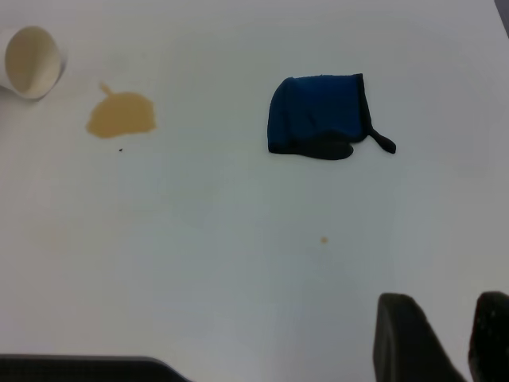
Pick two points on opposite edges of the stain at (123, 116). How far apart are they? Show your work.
True size: about 8.4 cm
Edge pixels: (94, 108), (155, 126)
Apparent size = sqrt((155 - 94)^2 + (126 - 108)^2) = 64 px
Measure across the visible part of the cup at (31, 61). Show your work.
True size: about 8.9 cm
Edge pixels: (31, 26), (31, 99)
Apparent size = 99 - 26 = 73 px
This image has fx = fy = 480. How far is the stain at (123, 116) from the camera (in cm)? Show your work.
Distance from the camera = focal length * true size / apparent size = 480 * 8.4 / 64 = 63.0 cm
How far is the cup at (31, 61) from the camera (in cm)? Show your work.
Distance from the camera = focal length * true size / apparent size = 480 * 8.9 / 73 = 58.5 cm
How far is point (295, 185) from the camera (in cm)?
55.3
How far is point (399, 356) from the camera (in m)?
0.09
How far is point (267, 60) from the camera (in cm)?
65.9
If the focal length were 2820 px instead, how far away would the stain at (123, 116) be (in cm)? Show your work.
Distance from the camera = focal length * true size / apparent size = 2820 * 8.4 / 64 = 370.1 cm
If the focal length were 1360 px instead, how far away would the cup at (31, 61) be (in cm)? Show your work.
Distance from the camera = focal length * true size / apparent size = 1360 * 8.9 / 73 = 165.8 cm
